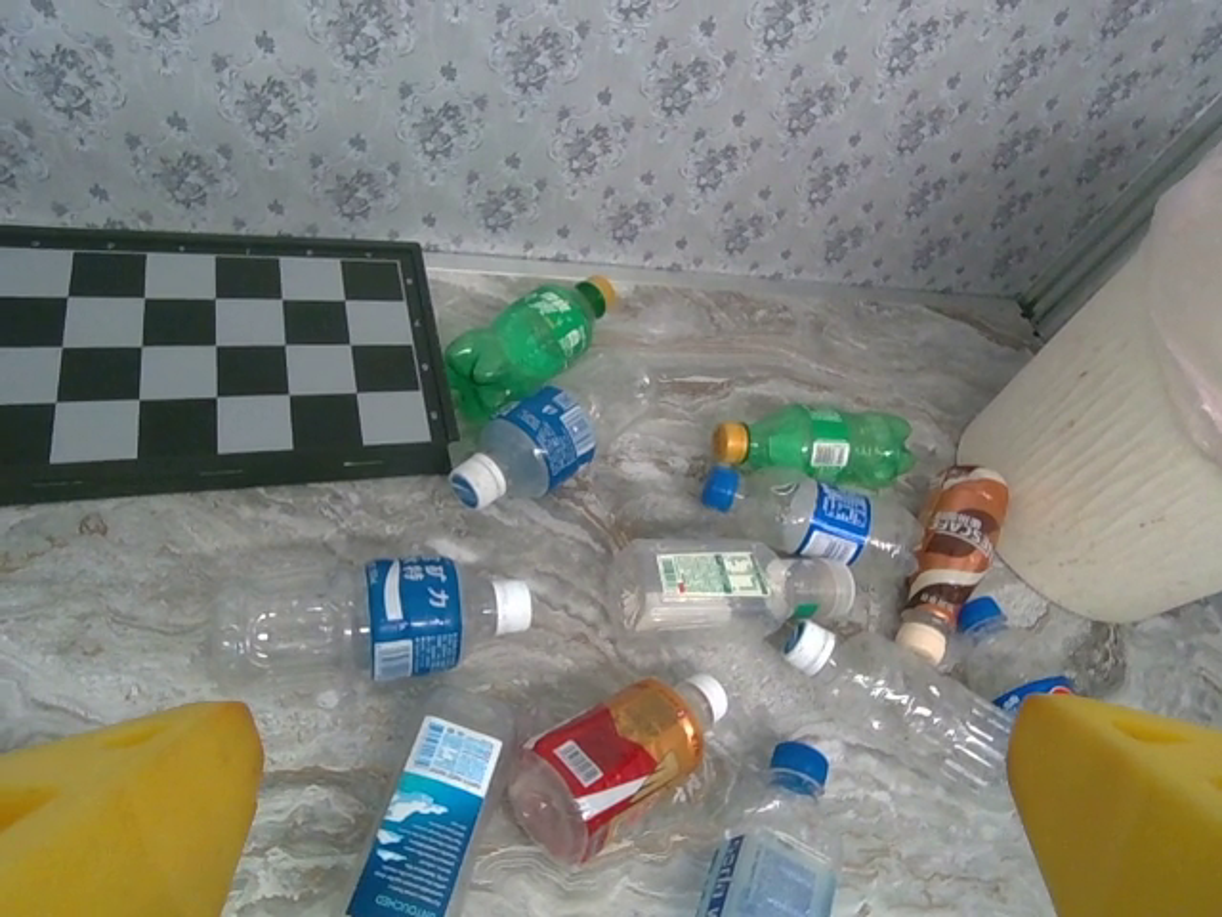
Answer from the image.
<question>Which way should the wrist shift in the image, left or right, to go from hovering above the green bottle located at (x=526, y=344) to hovering above the loose plastic bottles located at (x=716, y=583)?
[A] left [B] right</question>
<answer>[B] right</answer>
<question>To make the green bottle located at (x=526, y=344)'s bounding box enclose the loose plastic bottles located at (x=716, y=583) as well, do you extend it on the right or left side?
[A] right [B] left</question>
<answer>[A] right</answer>
<question>A graduated filter darkens the photo progressively toward its top edge. Which of the green bottle located at (x=526, y=344) or the loose plastic bottles located at (x=716, y=583) gets darkened more?
[A] the loose plastic bottles [B] the green bottle</question>
<answer>[B] the green bottle</answer>
